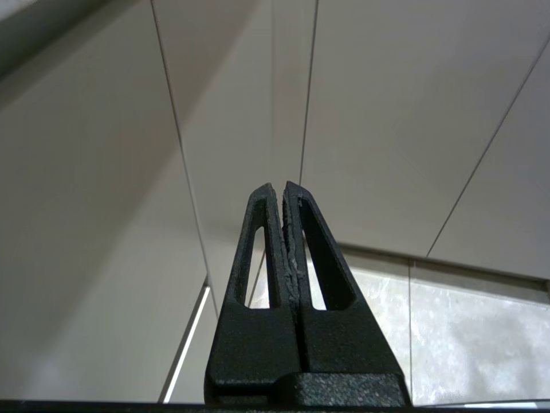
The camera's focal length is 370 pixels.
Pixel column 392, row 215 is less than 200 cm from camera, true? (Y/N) Y
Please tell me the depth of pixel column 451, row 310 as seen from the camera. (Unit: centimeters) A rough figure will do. 92 cm
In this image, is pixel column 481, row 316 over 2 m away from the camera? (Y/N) N
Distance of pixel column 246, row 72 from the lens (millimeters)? 480 mm
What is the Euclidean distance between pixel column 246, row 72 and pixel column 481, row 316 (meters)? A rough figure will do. 0.80 m
